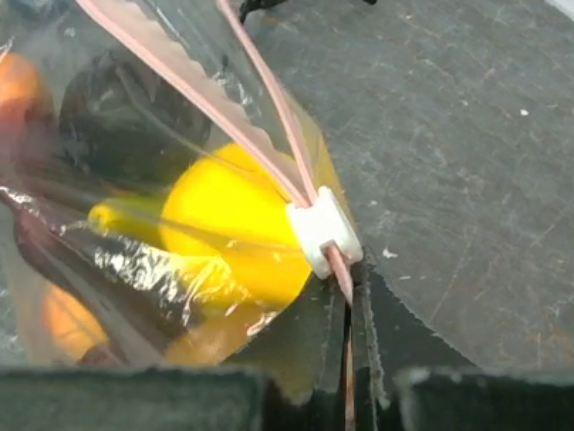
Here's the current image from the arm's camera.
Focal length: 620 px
whats closer to the camera the point at column 16, row 333 or the point at column 338, row 57

the point at column 16, row 333

Which is more close to camera, the point at column 432, row 184 or the point at column 333, row 309?

the point at column 333, row 309

Tell me how far into the scene the point at column 544, row 96 sits, measured from the camera. Measure in centimetres.

approx. 55.0 centimetres

At what distance from the camera does the point at column 536, row 172 appear, in centimetres?

approx. 50.1 centimetres

Could you estimate how far the point at column 404, row 252 is from the camera, in centimetres?

approx. 45.8 centimetres

